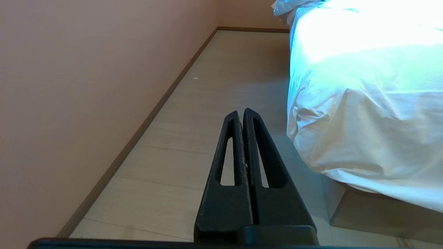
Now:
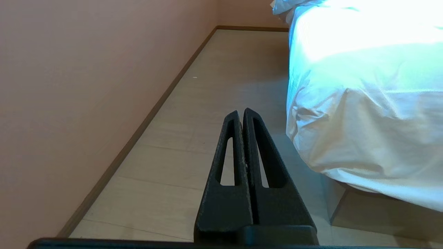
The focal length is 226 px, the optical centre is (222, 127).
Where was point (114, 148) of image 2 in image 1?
[115, 148]
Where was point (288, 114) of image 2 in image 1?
[289, 114]
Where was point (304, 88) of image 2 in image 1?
[305, 88]
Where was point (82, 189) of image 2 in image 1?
[82, 189]
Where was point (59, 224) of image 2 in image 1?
[59, 224]
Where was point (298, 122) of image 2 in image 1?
[299, 123]
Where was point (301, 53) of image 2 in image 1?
[301, 54]
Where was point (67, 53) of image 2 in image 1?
[69, 53]
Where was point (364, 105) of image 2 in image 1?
[365, 105]
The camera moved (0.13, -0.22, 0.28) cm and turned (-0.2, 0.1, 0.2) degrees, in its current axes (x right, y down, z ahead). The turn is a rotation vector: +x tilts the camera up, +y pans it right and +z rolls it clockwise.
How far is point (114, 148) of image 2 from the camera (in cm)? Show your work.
Same point in image 1: (115, 148)
Lens distortion: small
Corrected for the turn = (115, 148) rotated by (0.2, -0.1, -0.2) degrees = (115, 148)
Shift in x = 115 - 114 = 1 px, too small to triangulate
Depth ≈ 97.0 cm
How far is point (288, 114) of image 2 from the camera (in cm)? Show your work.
Same point in image 1: (289, 114)
Lens distortion: small
Corrected for the turn = (289, 114) rotated by (0.2, -0.1, -0.2) degrees = (289, 113)
Shift in x = 289 - 288 = 1 px, too small to triangulate
Depth ≈ 59.6 cm
